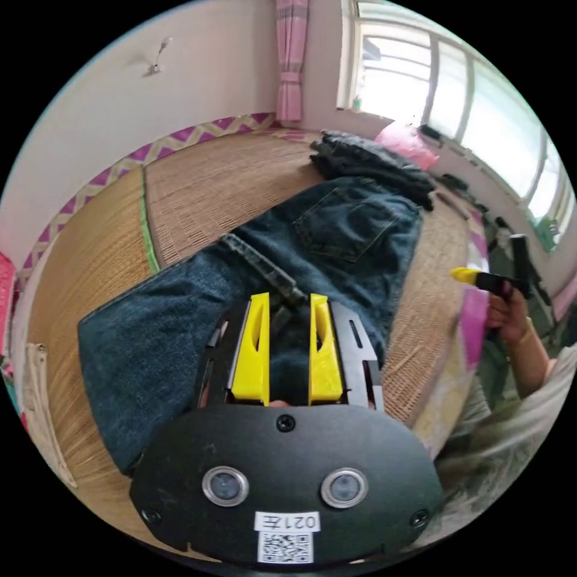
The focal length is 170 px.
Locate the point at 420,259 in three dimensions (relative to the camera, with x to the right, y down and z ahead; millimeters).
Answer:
(269, -69, 284)

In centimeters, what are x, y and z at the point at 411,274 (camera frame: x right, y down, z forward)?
(22.1, -3.3, 26.1)

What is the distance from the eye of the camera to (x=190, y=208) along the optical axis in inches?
13.65

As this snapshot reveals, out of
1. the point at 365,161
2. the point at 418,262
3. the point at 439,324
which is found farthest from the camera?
the point at 365,161

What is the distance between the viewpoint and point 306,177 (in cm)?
43.6

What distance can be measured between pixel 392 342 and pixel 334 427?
0.200 m

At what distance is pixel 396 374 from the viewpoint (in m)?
0.176

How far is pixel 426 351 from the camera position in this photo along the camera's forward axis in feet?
0.625

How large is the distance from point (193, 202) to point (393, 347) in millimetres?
522

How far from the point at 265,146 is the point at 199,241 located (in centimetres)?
76.0

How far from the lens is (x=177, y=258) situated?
258mm

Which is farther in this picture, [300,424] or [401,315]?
[401,315]

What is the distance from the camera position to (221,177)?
0.448 meters

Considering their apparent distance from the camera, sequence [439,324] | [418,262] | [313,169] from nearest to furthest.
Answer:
1. [439,324]
2. [418,262]
3. [313,169]

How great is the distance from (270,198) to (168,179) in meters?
0.530

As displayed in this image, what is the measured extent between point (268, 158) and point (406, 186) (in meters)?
0.509

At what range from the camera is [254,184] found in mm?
409

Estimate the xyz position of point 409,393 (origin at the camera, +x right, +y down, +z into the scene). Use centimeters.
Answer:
(15.4, 12.9, 16.3)

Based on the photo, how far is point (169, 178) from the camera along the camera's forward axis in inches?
19.72

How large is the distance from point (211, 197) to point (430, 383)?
1.927ft

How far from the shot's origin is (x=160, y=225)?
1.029 ft

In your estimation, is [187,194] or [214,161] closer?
[187,194]
